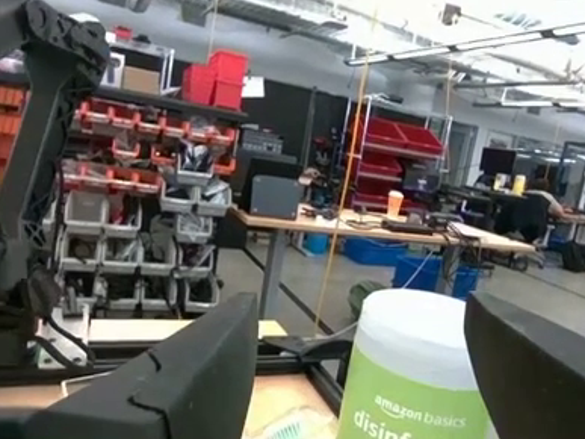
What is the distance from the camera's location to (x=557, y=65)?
5.181 meters

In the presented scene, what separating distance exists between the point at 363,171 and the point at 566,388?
15.620 feet

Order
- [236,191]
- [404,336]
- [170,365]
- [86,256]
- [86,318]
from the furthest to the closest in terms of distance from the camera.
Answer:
[236,191] > [86,256] > [86,318] > [404,336] > [170,365]

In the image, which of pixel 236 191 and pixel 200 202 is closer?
pixel 200 202

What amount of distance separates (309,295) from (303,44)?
9.643 ft

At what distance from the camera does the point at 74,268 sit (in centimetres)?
199.3

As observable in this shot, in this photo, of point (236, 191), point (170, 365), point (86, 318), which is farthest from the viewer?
point (236, 191)

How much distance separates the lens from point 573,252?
5641 mm

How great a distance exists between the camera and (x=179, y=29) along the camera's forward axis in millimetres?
5011

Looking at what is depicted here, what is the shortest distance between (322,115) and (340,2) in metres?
1.111

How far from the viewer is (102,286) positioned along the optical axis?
6.827ft

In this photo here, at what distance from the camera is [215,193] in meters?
2.186

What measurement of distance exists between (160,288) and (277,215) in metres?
0.631

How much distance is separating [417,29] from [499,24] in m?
0.802

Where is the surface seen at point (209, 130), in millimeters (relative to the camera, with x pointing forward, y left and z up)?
(2156, 362, 387)

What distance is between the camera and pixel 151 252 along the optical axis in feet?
7.323

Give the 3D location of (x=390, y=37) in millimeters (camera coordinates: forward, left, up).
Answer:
(5383, -1093, 2021)

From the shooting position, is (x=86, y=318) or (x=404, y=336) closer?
(x=404, y=336)

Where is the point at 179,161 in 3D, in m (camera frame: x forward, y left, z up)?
(2.116, 0.484, 0.249)

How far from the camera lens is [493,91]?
5591mm

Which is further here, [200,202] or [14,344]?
[200,202]

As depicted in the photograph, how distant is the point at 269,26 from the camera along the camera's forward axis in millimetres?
5125

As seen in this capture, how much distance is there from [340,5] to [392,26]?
609 millimetres
